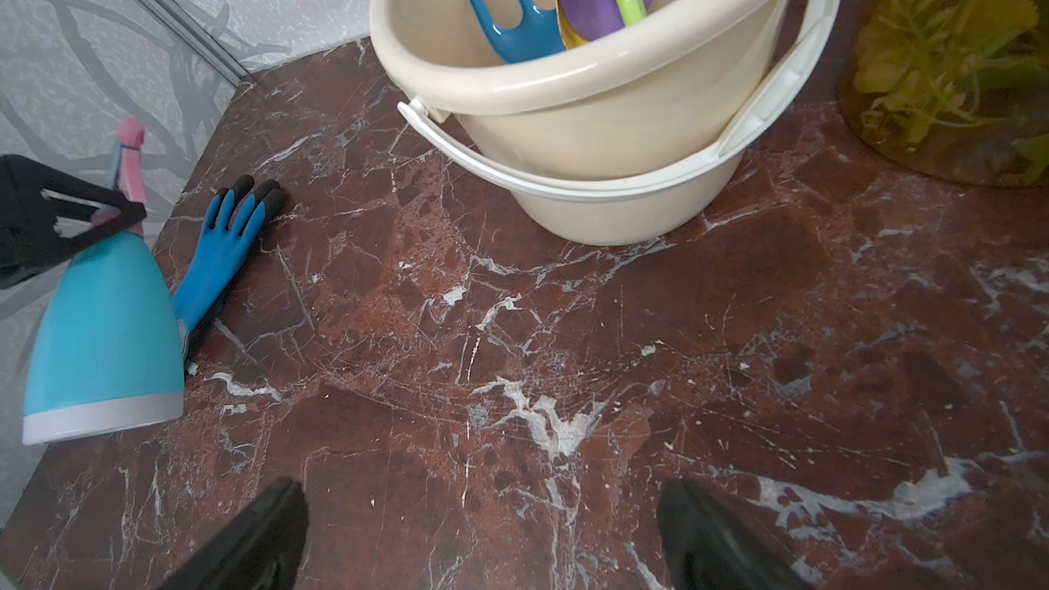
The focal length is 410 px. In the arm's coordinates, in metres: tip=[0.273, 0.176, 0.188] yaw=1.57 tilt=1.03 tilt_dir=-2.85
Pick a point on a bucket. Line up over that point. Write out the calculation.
Bucket: pixel (596, 124)
Where the gripper would land: (614, 500)
Gap right in the image ≈ 0.035 m (measured in the arm's xy plane; from this camera angle, the point appears left of the landing spot)
Gap up in the image ≈ 0.130 m
Image right, in the arm's axes = (cos(yaw), sin(yaw)) = (cos(1.57), sin(1.57)) = (0.001, 1.000)
Image up, in the arm's axes = (-sin(yaw), cos(yaw)) = (-1.000, 0.001)
Move = gap right · image right + gap up · image up = 0.035 · (0.001, 1.000) + 0.130 · (-1.000, 0.001) = (-0.130, 0.035) m
Goal = tip + move = (0.273, 0.176) + (-0.130, 0.035) = (0.143, 0.211) m
Length of the move = √((-0.130)² + 0.035²) = 0.135 m
Lined up before moving (within 0.02 m)? 0.135 ≥ 0.02, so no
